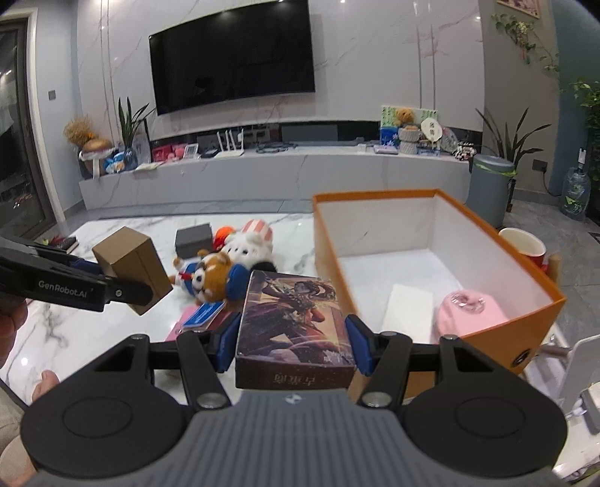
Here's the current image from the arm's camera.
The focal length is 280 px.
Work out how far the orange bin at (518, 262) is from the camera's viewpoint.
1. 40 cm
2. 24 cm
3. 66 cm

2

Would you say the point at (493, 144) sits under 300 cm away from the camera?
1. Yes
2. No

1

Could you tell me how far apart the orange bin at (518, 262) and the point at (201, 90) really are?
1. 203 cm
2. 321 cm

1

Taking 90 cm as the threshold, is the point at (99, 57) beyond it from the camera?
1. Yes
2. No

1

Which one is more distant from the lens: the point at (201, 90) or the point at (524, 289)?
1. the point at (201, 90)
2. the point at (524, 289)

1

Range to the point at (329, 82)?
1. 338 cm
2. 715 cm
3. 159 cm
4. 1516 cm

3

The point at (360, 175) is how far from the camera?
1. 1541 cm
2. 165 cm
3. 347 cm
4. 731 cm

2

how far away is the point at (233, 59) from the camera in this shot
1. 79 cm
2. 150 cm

2

